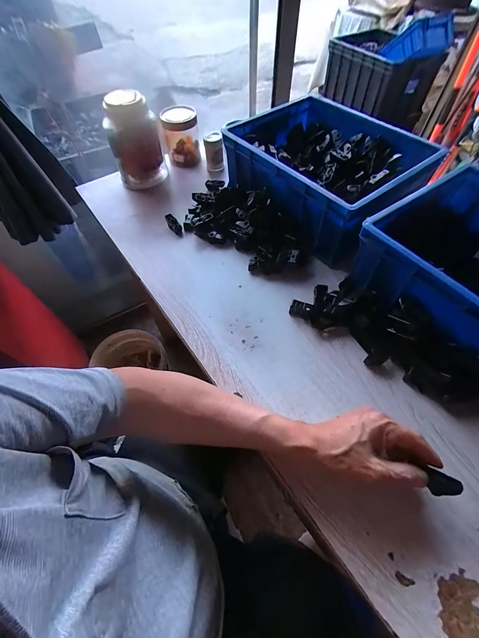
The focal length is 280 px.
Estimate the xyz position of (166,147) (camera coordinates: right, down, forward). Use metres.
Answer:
(-0.183, -0.427, 0.700)

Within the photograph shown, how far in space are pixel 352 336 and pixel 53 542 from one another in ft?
1.370

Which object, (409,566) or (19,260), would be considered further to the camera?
(19,260)

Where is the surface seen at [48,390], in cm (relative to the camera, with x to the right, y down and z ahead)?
(-17.7, 6.7, 25.5)

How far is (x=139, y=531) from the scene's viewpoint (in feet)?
0.937

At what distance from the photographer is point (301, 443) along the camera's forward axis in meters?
0.305

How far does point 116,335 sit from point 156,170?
61.2 cm

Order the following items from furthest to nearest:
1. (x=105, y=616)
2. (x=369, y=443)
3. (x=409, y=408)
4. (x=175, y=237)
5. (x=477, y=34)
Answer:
(x=477, y=34)
(x=175, y=237)
(x=409, y=408)
(x=369, y=443)
(x=105, y=616)

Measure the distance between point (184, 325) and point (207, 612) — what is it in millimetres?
351

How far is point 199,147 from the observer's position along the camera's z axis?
2.440 ft

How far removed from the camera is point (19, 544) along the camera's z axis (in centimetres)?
17.5

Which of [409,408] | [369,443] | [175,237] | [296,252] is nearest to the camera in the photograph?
[369,443]

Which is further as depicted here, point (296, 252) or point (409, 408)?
point (296, 252)

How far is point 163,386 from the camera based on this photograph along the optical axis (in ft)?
1.076

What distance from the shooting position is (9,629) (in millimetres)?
140

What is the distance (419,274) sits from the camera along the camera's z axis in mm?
372

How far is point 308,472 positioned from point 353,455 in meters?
0.072

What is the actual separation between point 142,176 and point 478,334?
701mm

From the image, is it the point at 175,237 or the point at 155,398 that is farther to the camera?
the point at 175,237

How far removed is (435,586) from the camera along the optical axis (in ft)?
0.943

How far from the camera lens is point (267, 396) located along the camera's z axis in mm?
403

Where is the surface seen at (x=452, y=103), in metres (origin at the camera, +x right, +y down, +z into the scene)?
(1.073, -1.089, 1.442)

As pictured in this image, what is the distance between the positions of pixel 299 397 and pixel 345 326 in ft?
0.451
